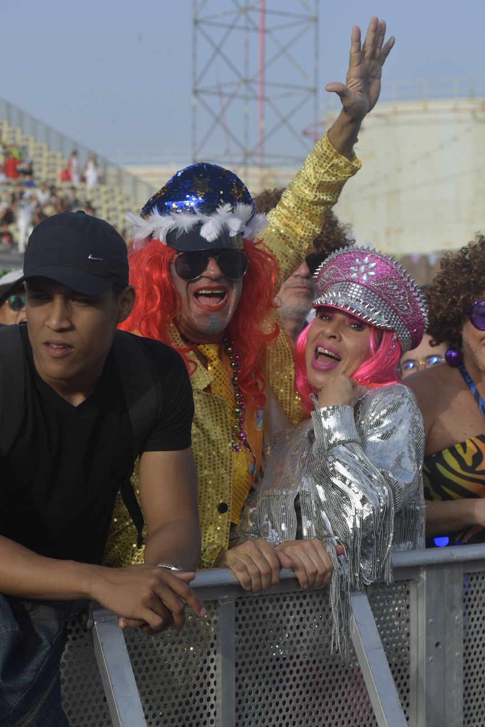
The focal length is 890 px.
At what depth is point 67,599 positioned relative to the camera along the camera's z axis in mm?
1847

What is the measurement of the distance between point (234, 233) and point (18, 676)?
152 centimetres

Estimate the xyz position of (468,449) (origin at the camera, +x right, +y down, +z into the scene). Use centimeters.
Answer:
(81, 31, 319)

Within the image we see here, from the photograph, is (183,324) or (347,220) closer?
(183,324)

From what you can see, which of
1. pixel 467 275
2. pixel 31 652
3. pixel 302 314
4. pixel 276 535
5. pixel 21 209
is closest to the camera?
pixel 31 652

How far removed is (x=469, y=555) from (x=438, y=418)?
93 centimetres

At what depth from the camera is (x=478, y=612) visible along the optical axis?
2.48 m

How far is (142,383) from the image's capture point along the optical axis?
2104 mm

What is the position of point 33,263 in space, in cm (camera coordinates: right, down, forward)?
(-45, -22, 192)

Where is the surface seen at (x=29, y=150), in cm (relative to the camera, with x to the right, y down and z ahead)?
(-674, -675, 2811)

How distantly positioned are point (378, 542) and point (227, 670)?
532mm

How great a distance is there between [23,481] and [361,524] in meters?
0.92

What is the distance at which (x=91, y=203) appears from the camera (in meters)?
25.9

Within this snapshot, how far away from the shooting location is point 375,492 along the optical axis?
94.0 inches

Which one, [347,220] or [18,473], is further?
[347,220]

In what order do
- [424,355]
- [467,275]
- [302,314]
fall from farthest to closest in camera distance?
[424,355] > [302,314] > [467,275]

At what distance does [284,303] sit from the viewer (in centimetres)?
409

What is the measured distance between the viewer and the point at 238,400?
9.47ft

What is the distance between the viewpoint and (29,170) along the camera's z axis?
2253 centimetres

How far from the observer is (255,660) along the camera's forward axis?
7.16ft

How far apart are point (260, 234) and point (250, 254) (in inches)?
18.7

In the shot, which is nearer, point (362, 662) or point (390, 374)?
point (362, 662)

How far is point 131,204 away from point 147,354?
27.3 m
